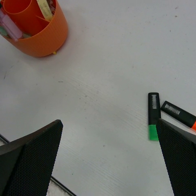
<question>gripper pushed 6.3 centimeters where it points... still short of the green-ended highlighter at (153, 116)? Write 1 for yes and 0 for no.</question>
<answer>1</answer>
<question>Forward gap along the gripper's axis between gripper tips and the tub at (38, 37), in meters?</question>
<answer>0.237 meters</answer>
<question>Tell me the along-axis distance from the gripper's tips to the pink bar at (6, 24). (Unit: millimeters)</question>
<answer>238 millimeters</answer>
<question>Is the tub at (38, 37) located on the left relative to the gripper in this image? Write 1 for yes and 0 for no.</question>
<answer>1</answer>
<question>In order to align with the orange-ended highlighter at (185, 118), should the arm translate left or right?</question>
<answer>right</answer>
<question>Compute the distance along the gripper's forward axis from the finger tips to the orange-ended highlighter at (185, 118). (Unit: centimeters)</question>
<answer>10.3 centimeters</answer>
